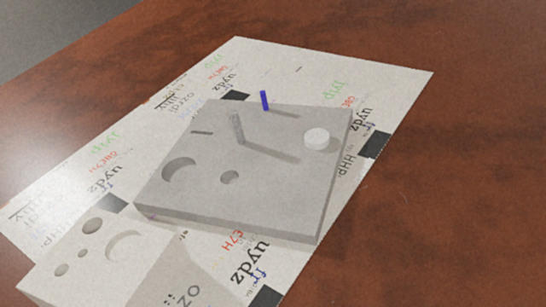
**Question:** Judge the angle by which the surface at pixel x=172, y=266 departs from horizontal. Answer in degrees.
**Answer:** 90°.

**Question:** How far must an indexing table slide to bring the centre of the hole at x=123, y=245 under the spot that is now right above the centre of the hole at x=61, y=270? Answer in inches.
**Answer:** 2.0 in.

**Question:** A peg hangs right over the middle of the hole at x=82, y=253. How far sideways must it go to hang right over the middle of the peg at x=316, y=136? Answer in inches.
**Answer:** 9.7 in.

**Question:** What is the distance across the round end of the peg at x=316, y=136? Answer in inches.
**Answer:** 1.1 in.

